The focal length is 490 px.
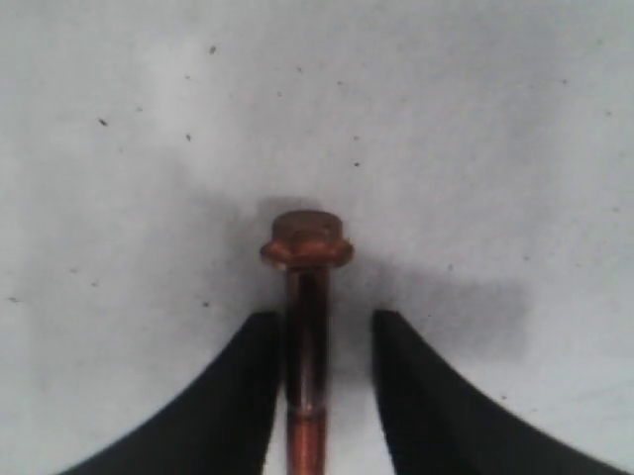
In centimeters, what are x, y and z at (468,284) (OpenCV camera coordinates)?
(3.8, 1.7, 12.5)

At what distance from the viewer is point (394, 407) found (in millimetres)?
97

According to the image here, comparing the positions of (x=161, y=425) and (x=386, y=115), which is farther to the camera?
(x=386, y=115)

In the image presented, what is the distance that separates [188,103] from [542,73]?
81 mm

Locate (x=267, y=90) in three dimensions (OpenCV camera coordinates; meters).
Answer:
(-0.011, -0.029, 0.111)

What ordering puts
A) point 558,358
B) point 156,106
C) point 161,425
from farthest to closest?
1. point 558,358
2. point 156,106
3. point 161,425

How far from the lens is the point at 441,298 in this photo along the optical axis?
0.410 feet

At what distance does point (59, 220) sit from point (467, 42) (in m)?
0.10

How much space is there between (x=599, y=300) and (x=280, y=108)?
95 millimetres

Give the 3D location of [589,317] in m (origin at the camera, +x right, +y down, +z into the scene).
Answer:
(0.071, 0.026, 0.129)

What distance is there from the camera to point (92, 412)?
0.415ft

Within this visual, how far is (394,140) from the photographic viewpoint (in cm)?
11.5

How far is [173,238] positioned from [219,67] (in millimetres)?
41

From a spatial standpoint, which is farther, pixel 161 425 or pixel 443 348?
pixel 443 348

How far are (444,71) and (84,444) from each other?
13.0cm

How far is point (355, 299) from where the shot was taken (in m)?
0.12

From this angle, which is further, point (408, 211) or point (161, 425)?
point (408, 211)

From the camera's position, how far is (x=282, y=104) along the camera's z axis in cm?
11.2

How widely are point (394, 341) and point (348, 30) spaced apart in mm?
68

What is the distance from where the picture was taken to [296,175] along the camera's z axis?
11.6 centimetres

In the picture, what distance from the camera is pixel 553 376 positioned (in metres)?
0.13

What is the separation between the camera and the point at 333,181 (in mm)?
116

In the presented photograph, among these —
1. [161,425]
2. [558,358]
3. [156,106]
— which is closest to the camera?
[161,425]
